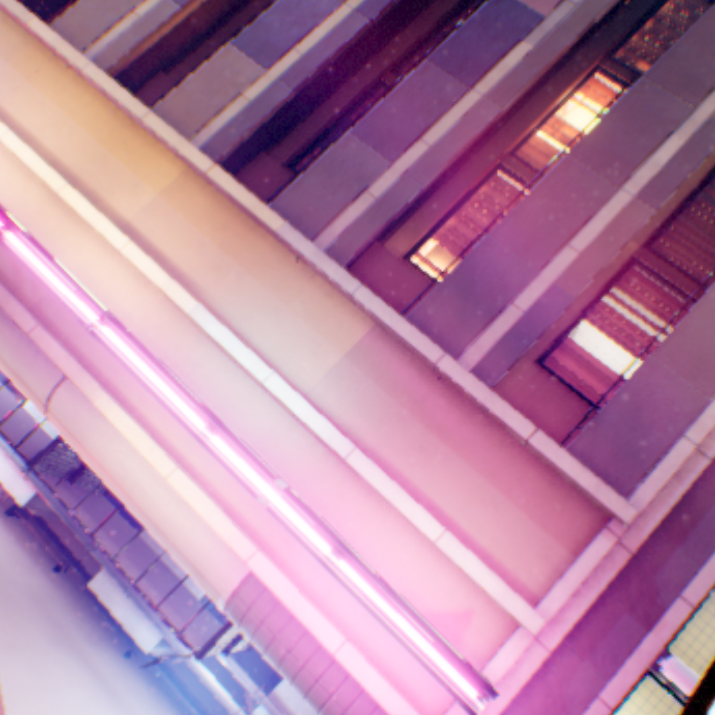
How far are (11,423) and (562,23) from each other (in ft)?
41.9

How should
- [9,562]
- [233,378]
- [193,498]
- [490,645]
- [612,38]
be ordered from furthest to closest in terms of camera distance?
[9,562] → [612,38] → [233,378] → [193,498] → [490,645]

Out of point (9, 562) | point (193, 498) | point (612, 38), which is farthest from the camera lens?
point (9, 562)

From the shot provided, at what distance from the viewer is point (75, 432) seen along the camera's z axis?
10.8 metres

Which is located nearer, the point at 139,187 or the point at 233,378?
the point at 233,378

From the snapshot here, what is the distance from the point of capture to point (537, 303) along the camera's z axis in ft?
33.5

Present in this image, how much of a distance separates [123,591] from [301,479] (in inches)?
284

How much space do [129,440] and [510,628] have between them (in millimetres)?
6183

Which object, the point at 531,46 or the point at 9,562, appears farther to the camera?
the point at 9,562

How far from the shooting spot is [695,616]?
15017mm

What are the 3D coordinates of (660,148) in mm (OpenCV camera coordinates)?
(4977, -3383, 10962)

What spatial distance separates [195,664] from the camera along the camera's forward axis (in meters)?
13.3

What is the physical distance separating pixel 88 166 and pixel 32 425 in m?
5.65

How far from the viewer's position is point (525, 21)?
40.2ft

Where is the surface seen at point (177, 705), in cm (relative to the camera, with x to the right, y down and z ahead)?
(-423, 825, 1523)

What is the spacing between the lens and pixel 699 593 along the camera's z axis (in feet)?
28.1

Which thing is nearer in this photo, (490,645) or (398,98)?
(490,645)

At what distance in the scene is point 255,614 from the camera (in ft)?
30.5

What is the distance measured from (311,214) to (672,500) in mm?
7142

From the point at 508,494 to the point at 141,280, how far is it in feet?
22.9

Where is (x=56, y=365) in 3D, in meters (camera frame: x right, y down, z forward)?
(-4.73, 0.18, 10.71)

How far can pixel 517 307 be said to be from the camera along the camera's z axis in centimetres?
1024

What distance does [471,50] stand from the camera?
12170 mm
